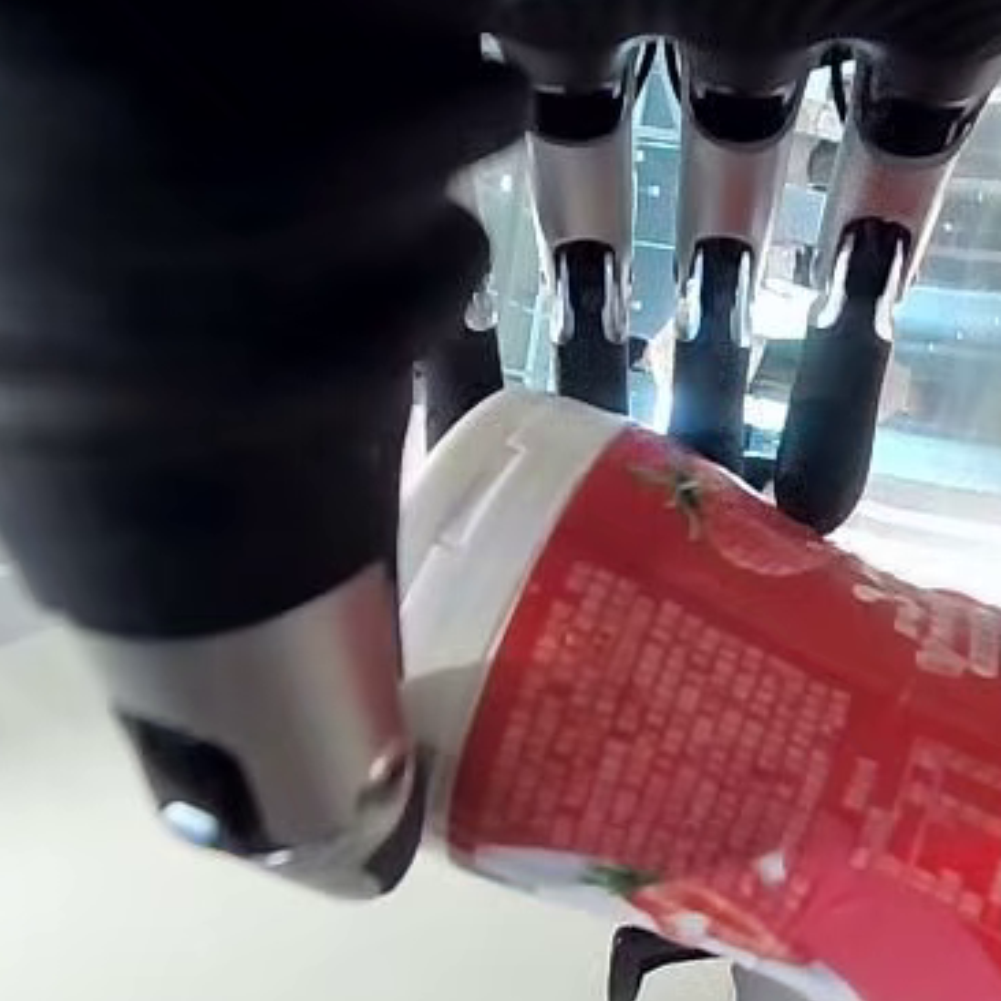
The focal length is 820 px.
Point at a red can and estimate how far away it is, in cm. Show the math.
Pixel: (939, 810)
Opposite edges: (711, 947), (880, 573)
Apparent span = √((880 − 711)² + (947 − 573)²) = 410 px
Real span ≈ 5.0 cm
Depth = focal length × real span ÷ apparent span = 820 × 5.0 ÷ 410 = 10.0 cm
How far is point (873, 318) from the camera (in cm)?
13.7
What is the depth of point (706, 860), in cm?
9.3
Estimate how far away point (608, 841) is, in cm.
9.3
